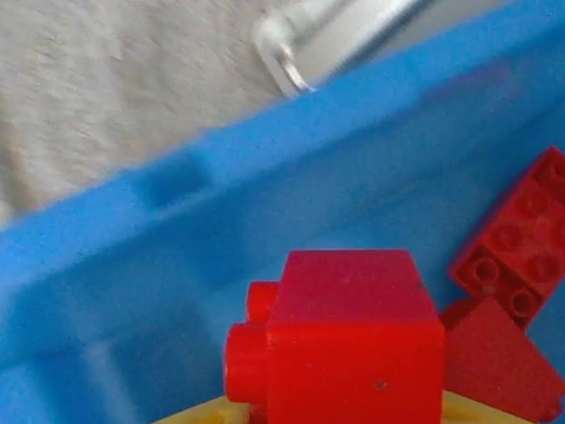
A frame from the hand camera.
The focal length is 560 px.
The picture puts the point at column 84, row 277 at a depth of 10.6 cm.
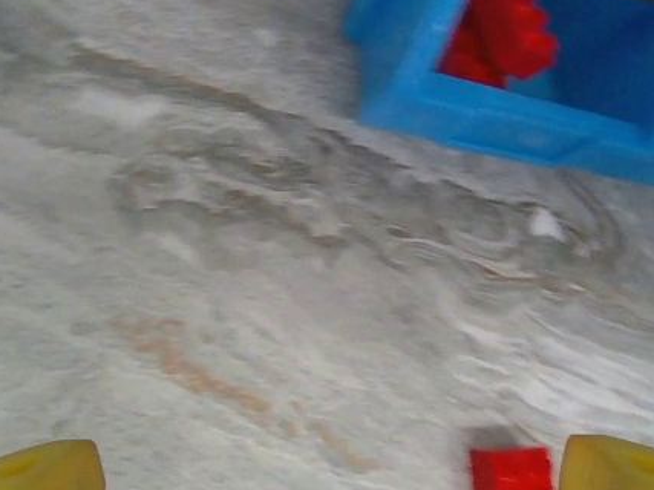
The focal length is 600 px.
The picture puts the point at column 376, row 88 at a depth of 26.0 cm.
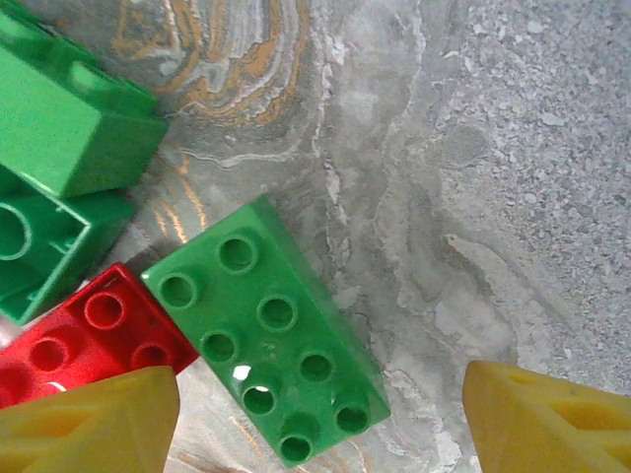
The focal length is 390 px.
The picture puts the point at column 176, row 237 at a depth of 10.6 cm.
